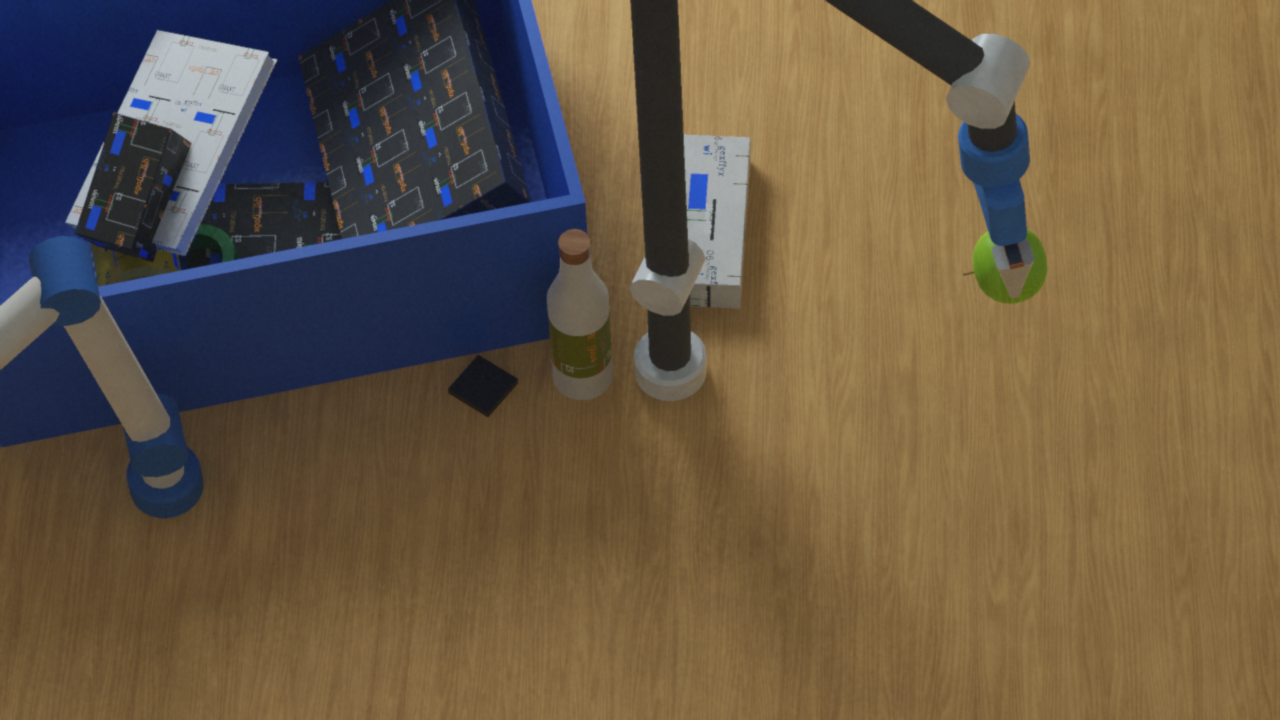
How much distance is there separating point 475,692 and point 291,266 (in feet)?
1.447

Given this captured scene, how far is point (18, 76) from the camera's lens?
3932 mm

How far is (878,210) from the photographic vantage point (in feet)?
12.863

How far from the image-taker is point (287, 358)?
12.365 feet

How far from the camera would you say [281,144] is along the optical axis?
3980 millimetres

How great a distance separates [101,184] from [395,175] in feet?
1.019

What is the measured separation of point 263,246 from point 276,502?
0.980 ft

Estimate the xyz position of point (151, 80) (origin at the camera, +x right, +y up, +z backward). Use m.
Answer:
(-0.489, 0.280, -3.825)

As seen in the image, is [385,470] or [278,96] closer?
[385,470]

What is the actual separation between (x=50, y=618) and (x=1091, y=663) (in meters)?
0.997

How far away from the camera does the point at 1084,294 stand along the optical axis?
3858 mm

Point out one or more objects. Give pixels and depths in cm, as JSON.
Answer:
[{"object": "bottle", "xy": [579, 322], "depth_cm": 368.6}, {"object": "tile", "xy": [483, 386], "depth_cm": 380.3}]

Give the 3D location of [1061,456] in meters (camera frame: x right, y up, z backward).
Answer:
(0.414, -0.095, -3.753)

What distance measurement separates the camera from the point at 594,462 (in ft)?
12.341

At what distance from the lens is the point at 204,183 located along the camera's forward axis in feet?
12.246

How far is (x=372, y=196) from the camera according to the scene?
12.619 ft
